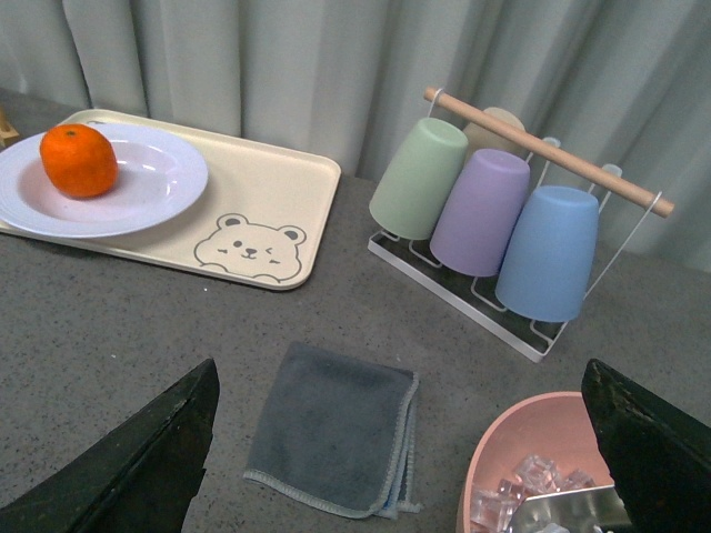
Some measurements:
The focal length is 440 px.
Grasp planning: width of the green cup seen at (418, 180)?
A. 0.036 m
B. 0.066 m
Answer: B
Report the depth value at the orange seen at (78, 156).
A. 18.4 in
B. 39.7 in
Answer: A
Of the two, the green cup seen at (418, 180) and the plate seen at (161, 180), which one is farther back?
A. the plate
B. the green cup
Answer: A
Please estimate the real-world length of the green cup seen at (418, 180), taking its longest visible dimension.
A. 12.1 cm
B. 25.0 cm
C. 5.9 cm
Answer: A
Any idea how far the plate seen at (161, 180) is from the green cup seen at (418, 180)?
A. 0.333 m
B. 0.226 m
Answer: A
